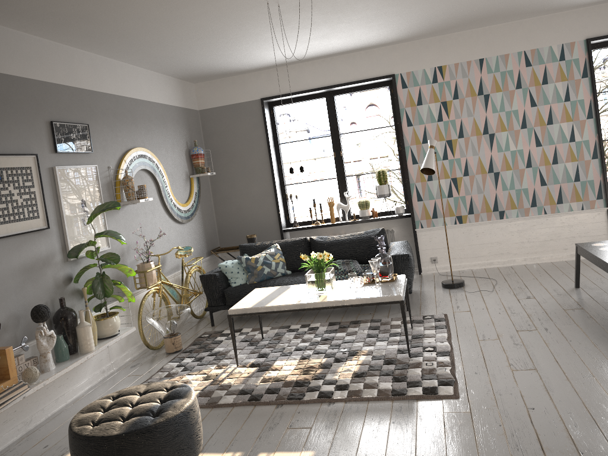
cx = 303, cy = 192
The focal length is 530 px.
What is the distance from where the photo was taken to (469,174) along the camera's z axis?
668cm

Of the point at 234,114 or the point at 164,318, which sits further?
the point at 234,114

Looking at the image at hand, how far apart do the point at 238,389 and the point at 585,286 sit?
3623 mm

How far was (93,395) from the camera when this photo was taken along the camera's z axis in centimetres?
427

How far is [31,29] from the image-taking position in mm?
4227

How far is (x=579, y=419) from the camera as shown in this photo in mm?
2869

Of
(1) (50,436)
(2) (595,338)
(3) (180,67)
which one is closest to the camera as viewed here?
(1) (50,436)

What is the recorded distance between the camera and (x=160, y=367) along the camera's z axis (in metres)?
4.72

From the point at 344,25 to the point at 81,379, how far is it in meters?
4.16

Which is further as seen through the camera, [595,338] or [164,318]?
[164,318]

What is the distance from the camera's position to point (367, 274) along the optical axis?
4560 millimetres

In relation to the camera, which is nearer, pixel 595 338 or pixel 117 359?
pixel 595 338

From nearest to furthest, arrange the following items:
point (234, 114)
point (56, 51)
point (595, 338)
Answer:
point (595, 338)
point (56, 51)
point (234, 114)

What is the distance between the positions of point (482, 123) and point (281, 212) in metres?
2.89

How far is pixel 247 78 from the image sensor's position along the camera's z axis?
23.8ft

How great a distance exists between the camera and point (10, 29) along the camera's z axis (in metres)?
4.14

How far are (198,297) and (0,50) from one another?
3.71m

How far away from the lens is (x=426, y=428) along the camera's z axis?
9.83ft

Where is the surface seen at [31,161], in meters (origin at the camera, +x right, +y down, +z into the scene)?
(-2.15, -0.24, 4.14)

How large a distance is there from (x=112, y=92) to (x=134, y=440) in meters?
3.70

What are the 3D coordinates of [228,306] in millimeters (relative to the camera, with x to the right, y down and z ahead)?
(-826, 1250, 5729)

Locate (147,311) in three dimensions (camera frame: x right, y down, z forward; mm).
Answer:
(-1637, 1249, 5498)

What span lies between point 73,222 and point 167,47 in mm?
2010
